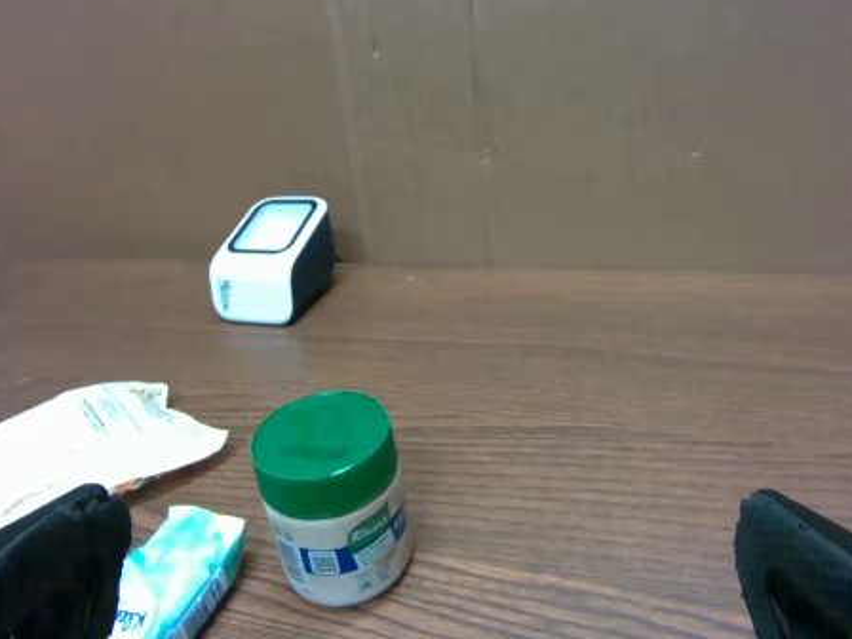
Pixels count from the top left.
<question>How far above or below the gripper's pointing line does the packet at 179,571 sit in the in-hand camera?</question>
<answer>Down: 17.0 centimeters</answer>
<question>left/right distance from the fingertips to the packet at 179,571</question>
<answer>Left: 12.6 centimeters</answer>
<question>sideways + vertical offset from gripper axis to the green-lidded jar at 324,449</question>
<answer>Left: 5.4 centimeters / down: 10.7 centimeters</answer>
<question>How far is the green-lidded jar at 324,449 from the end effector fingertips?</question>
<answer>About 19.2 centimeters</answer>
